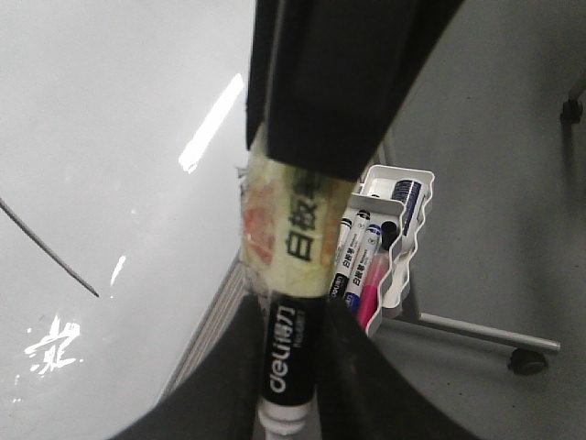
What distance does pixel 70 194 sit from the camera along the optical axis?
0.227 m

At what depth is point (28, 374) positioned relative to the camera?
0.647 ft

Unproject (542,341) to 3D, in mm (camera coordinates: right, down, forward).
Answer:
(586, 329, 1074)

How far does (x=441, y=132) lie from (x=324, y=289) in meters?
1.738

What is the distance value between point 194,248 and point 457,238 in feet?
4.252

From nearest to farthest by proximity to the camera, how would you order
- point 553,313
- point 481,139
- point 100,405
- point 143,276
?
1. point 100,405
2. point 143,276
3. point 553,313
4. point 481,139

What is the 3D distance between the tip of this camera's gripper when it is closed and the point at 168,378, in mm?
139

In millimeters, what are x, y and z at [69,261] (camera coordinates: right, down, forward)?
(-108, 29, 219)

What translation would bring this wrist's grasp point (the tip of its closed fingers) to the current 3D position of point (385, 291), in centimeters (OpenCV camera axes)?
(9.0, 5.6, 32.8)

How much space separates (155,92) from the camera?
269 mm

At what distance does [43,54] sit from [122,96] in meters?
0.043

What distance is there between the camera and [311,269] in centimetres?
10.4

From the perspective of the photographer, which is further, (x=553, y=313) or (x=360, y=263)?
(x=553, y=313)

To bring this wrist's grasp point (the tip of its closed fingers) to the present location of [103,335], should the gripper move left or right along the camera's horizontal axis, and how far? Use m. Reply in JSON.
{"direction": "left", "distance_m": 0.091}

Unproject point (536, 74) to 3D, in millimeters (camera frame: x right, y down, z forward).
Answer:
(982, -514, 1847)

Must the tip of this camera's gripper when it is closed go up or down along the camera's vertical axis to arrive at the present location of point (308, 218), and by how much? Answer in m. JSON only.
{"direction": "up", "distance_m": 0.029}

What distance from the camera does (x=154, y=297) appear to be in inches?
9.25

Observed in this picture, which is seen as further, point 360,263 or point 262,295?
point 360,263

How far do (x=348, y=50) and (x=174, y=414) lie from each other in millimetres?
68

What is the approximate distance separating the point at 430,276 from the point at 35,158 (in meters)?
1.265

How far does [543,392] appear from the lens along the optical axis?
1.083m

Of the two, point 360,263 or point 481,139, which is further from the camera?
point 481,139

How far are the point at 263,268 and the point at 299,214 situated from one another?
0.058ft

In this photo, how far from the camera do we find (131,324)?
225 mm

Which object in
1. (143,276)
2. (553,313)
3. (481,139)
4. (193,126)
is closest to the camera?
(143,276)

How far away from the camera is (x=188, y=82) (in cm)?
28.3

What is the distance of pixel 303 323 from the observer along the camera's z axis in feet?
0.345
